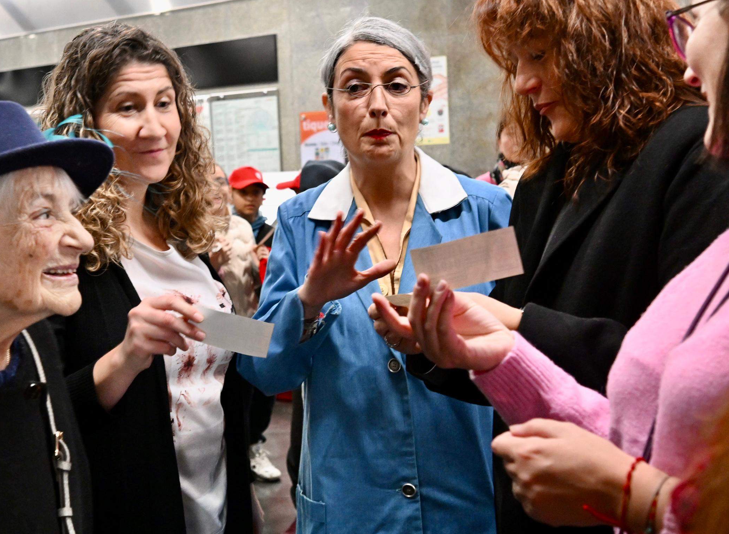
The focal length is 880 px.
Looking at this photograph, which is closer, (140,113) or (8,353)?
(8,353)

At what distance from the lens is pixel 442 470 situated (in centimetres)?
209

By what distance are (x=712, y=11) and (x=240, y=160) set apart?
27.3ft

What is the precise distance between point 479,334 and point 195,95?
1440 millimetres

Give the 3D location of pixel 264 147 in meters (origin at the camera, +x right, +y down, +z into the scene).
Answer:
(-1.06, -1.27, 9.23)

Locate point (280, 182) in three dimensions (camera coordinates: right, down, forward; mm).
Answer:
(-870, -885, 9078)

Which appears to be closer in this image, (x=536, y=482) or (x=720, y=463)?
(x=720, y=463)

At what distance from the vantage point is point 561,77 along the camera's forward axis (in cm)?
181

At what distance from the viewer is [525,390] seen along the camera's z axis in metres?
1.61

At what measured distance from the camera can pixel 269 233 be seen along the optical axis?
576 centimetres

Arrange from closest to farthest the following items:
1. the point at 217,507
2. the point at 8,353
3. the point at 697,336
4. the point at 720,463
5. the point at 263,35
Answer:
the point at 720,463 → the point at 697,336 → the point at 8,353 → the point at 217,507 → the point at 263,35

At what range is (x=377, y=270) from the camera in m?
1.80

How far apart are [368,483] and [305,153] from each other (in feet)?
23.2

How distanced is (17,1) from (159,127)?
932 cm

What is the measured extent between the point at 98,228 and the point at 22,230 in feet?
2.16

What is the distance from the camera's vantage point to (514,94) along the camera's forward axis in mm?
2094

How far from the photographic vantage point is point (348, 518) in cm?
210

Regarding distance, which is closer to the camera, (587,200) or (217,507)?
(587,200)

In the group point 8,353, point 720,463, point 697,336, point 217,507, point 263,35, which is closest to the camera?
point 720,463

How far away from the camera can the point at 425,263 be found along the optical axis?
1.63m

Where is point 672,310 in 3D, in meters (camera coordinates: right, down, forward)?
(0.43, 0.06, 1.31)

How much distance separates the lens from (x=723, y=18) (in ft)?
4.16

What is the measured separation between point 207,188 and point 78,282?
0.58 m
